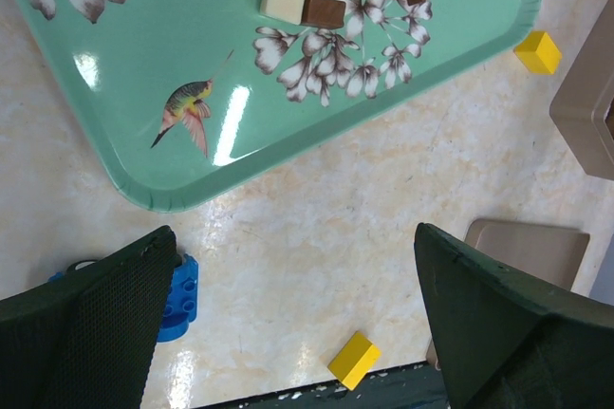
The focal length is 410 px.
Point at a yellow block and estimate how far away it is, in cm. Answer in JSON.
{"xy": [357, 357], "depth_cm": 42.0}
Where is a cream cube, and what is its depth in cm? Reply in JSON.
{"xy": [281, 1], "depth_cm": 26.9}
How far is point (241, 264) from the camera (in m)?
0.338
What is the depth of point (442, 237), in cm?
12.4
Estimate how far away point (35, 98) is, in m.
0.231
